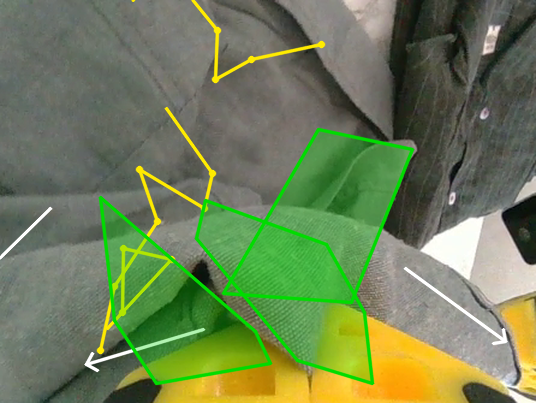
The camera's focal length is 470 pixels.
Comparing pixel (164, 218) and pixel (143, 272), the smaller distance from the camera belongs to pixel (143, 272).
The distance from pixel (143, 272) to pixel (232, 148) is 13.8 centimetres.
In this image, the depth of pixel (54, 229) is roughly 14.8 centimetres.
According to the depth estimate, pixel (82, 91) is 15.4 centimetres from the camera.
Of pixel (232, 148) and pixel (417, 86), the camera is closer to pixel (232, 148).
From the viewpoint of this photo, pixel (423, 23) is 27.4 centimetres away.
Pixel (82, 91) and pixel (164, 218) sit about 5.1 centimetres from each other.
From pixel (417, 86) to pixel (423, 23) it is 4.3 centimetres.
